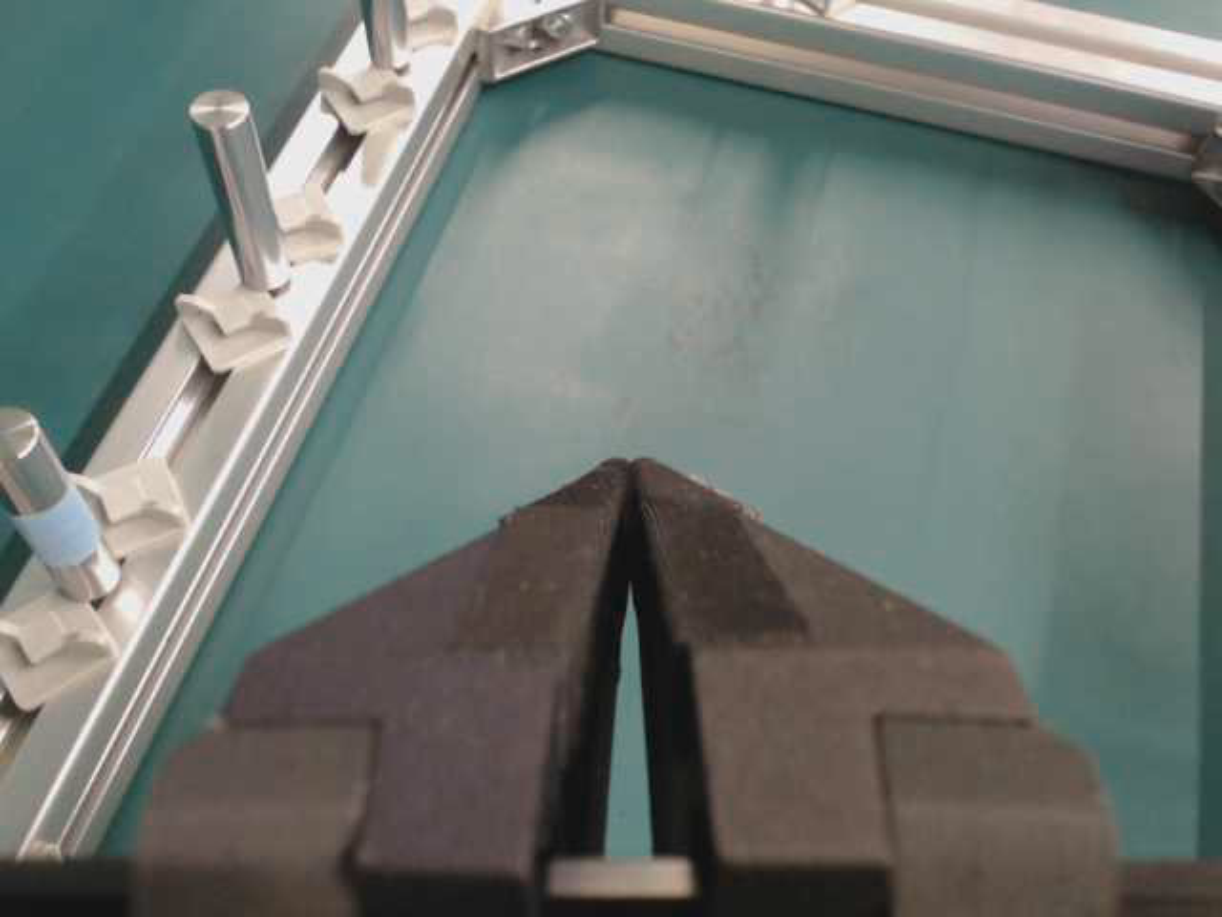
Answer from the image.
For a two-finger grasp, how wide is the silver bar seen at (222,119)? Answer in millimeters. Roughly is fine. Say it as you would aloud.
eleven millimetres
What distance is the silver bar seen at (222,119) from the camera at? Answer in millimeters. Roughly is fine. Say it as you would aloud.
two hundred forty millimetres
